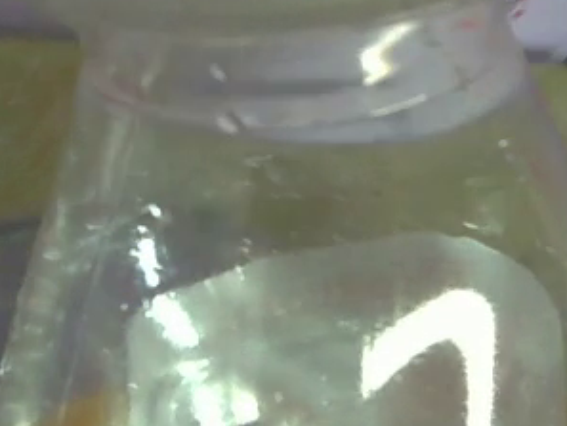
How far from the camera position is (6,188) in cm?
50.6

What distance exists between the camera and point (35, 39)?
0.58m

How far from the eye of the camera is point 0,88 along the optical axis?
1.778 ft

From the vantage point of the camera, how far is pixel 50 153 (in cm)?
53.1
